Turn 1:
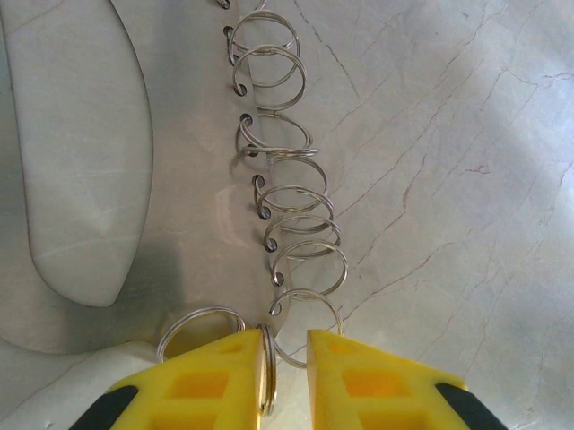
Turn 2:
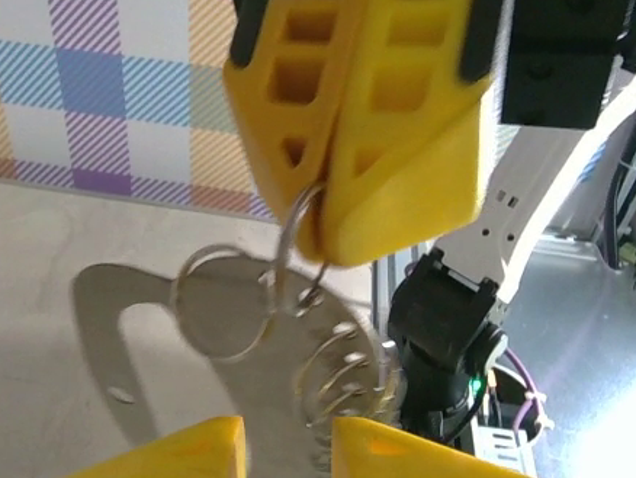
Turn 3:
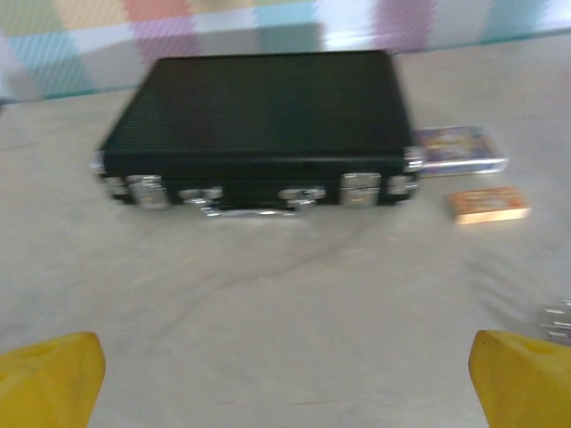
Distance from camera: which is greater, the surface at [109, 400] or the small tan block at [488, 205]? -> the small tan block at [488, 205]
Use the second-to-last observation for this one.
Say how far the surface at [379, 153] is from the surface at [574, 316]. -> about 25.0 inches
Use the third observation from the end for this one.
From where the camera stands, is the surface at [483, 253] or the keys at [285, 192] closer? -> the keys at [285, 192]
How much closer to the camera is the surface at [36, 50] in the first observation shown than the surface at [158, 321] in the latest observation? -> 8.0 inches
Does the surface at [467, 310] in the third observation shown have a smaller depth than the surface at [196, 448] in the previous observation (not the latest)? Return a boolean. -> false
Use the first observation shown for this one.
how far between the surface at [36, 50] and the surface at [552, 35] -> about 10.5 inches
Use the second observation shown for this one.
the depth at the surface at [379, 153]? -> about 3.8 inches
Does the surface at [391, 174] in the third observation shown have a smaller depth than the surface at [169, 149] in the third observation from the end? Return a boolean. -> false
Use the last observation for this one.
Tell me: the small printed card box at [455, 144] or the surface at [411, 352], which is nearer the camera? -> the surface at [411, 352]
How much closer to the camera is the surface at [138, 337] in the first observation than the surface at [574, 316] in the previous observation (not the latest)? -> 22.4 inches
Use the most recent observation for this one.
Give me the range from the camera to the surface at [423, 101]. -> about 18.4 inches
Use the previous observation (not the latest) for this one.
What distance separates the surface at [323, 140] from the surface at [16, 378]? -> about 19.7 inches
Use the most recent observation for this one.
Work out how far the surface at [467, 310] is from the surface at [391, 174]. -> about 4.9 inches
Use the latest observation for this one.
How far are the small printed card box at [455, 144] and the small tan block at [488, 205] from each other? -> about 3.2 inches
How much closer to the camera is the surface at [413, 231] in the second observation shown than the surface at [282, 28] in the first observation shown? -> 0.8 inches
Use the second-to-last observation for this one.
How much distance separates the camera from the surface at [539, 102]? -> about 6.0 inches
